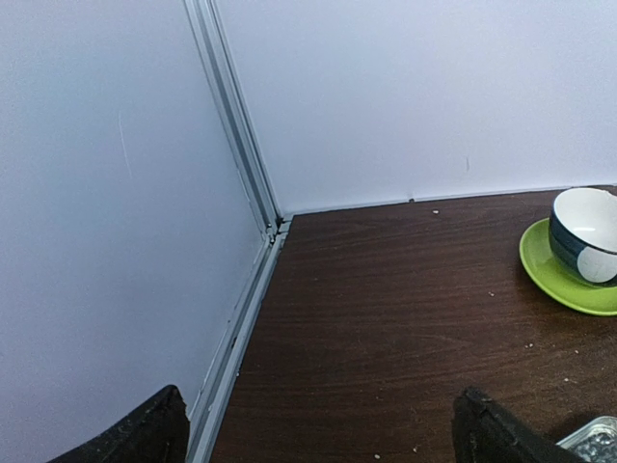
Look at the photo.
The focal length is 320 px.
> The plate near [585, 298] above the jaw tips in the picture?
Yes.
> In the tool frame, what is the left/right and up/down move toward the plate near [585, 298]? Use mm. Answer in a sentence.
You'd move 246 millimeters right and 55 millimeters down.
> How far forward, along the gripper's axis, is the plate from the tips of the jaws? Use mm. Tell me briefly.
Around 123 millimeters to go.
